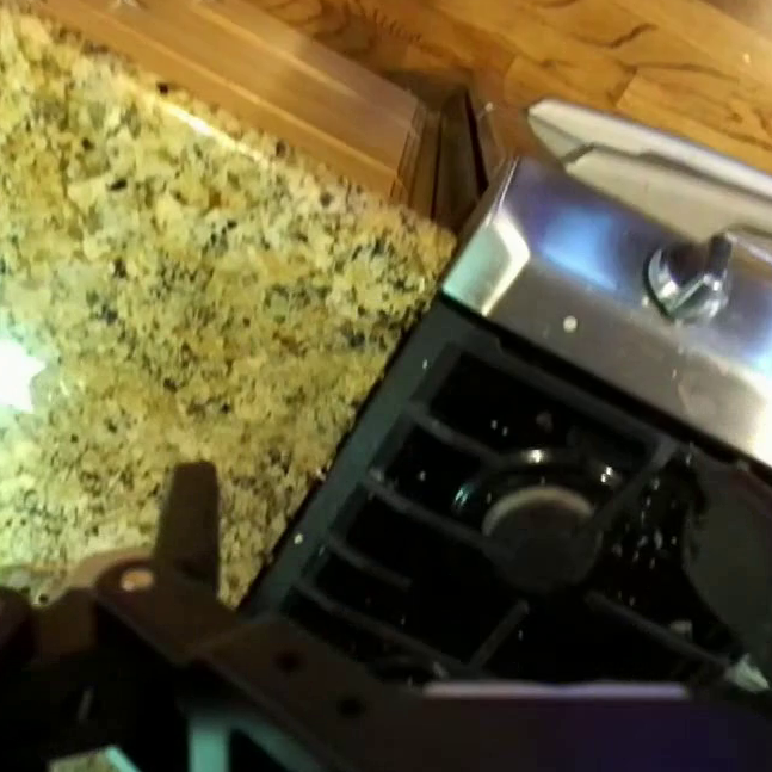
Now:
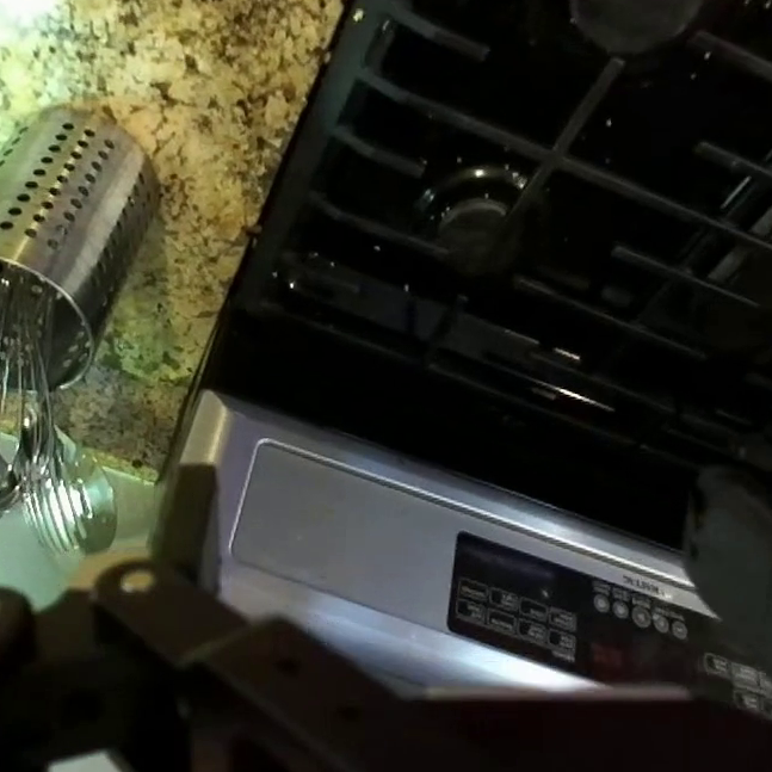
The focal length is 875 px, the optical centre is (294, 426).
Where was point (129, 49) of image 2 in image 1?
[93, 531]
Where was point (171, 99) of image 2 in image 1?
hidden
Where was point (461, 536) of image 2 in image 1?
out of view
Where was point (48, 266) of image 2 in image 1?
out of view
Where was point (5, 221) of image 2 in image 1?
out of view
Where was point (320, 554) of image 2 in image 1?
out of view
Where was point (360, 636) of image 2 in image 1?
out of view
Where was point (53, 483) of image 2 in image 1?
out of view
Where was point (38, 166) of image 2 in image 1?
out of view
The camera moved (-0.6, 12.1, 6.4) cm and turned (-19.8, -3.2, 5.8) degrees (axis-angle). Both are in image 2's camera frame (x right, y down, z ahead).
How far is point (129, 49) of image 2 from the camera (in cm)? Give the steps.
In image 1: (93, 531)
Lens distortion: small
Corrected for the turn = (93, 531) rotated by (19.8, 3.2, -5.8) degrees = (138, 243)
Disparity in y = 243 - 49 = 194 px
Pixels from centre = 243 - 426 = -183 px
Depth = (focal length * move down - pixels from centre * move ahead) / disparity = (875 * 12.1 - (-183) * 6.4) / 194 = (10587.5 - (-1171.2)) / 194 = 11758.7 / 194 = 60.6 cm
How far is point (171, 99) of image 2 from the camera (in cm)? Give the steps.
In image 1: hidden, so can't triangulate
Depth ≈ 63.2 cm
